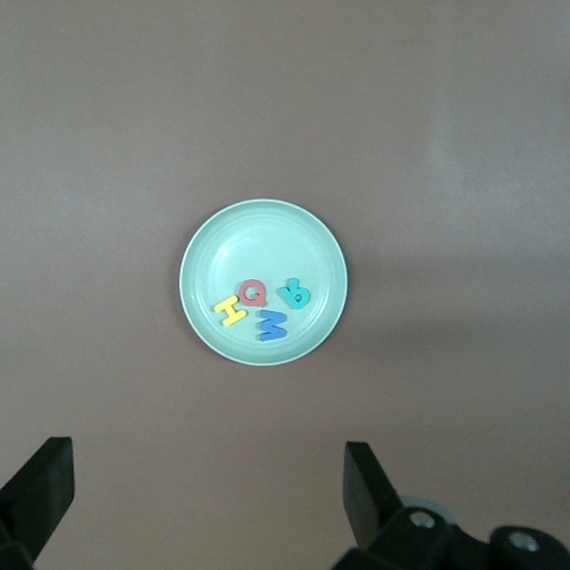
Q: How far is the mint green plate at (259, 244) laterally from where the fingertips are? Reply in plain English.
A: Measured sideways from the fingers, the position of the mint green plate at (259, 244) is 35 mm right.
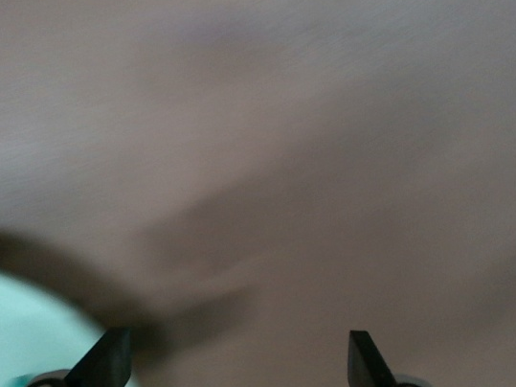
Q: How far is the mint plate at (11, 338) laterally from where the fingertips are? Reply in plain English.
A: Measured sideways from the fingers, the position of the mint plate at (11, 338) is 120 mm left.
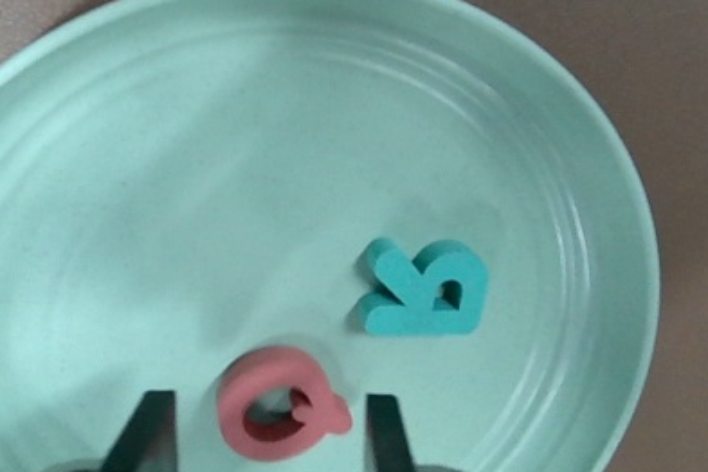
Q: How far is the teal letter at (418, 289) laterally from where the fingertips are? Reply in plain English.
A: Measured sideways from the fingers, the position of the teal letter at (418, 289) is 39 mm right.
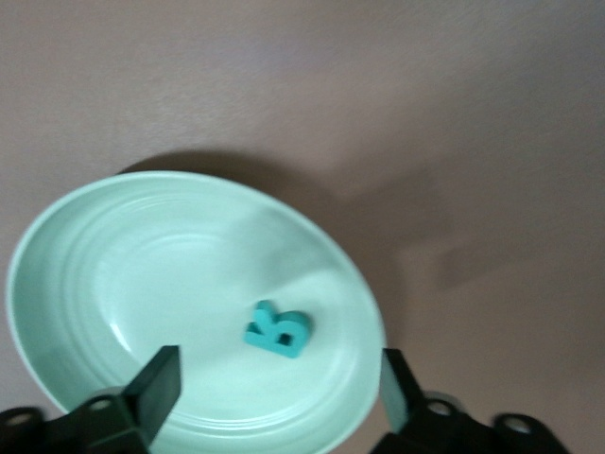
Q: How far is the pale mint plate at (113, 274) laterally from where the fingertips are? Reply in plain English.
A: Measured sideways from the fingers, the position of the pale mint plate at (113, 274) is 97 mm left.
